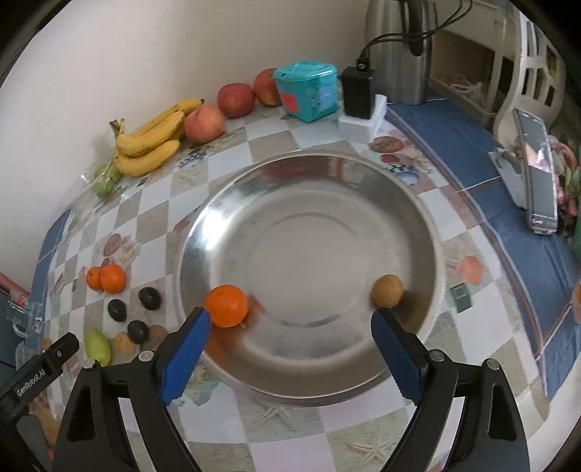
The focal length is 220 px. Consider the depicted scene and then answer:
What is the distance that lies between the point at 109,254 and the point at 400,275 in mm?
402

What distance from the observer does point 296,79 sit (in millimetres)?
245

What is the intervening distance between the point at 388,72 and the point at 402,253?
0.353 metres

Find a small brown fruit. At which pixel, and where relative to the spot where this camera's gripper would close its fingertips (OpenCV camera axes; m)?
(386, 291), offset (0.073, -0.005, 0.029)

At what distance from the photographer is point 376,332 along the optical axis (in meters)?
0.100

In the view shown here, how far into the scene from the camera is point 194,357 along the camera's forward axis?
85 mm

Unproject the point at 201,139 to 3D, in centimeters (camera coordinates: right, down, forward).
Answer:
(-15.2, -18.9, 33.0)

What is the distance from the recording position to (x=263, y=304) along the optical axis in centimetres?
19.4

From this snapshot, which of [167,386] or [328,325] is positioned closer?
[167,386]

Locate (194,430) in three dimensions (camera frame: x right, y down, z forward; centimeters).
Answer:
(-9.0, 17.2, 14.5)

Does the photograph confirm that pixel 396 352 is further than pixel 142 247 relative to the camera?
No

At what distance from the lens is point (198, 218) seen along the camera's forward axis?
0.215 metres

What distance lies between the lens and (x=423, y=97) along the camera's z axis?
11.80 inches

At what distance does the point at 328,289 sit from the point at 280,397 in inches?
3.91

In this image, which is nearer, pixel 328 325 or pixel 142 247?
pixel 328 325

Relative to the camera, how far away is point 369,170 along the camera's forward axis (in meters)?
0.204

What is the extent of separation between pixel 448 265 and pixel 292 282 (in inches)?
5.96

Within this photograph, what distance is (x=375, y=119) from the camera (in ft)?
0.818

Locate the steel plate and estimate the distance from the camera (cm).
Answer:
[407,203], 18.2 cm
